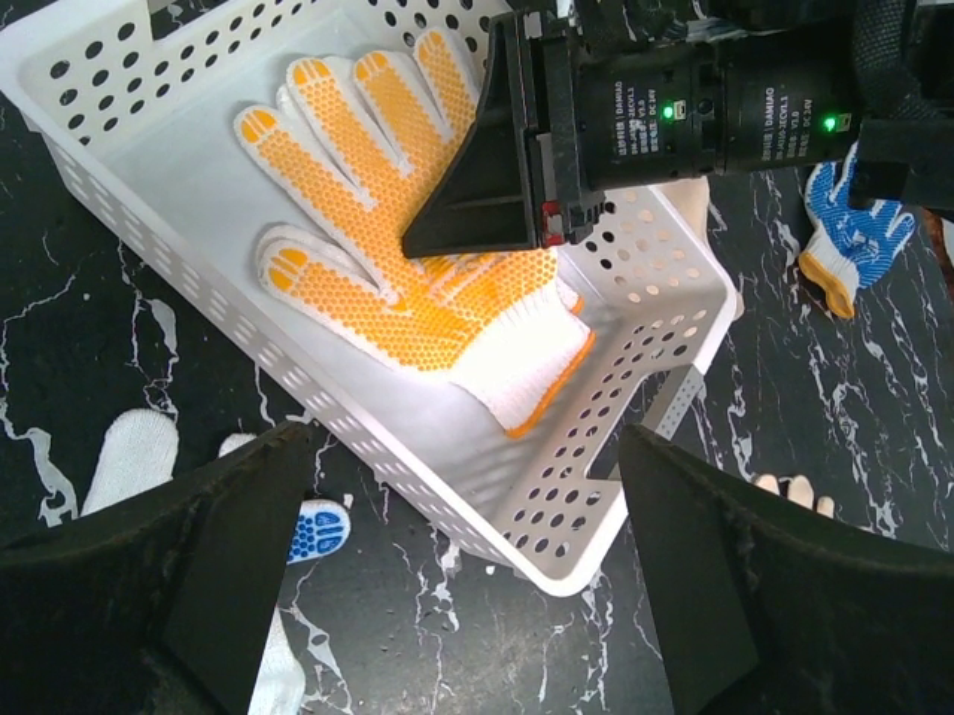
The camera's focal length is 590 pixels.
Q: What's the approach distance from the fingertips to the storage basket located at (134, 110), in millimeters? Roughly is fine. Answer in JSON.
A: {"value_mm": 173}
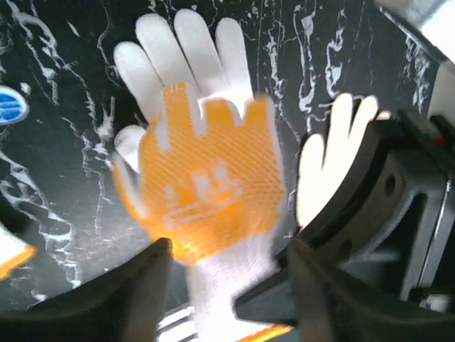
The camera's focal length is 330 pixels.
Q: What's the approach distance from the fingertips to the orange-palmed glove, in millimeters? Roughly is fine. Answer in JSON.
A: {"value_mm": 43}
